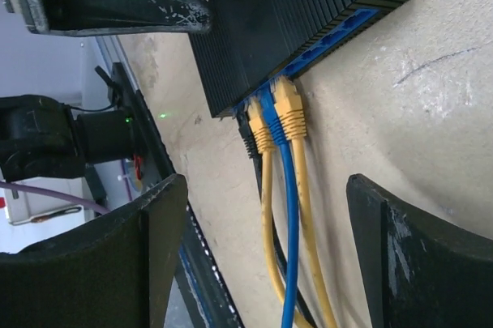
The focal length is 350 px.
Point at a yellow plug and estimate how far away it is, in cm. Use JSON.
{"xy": [286, 98], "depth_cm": 18.6}
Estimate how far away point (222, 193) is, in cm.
30.4
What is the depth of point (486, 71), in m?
0.12
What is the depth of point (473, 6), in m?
0.12
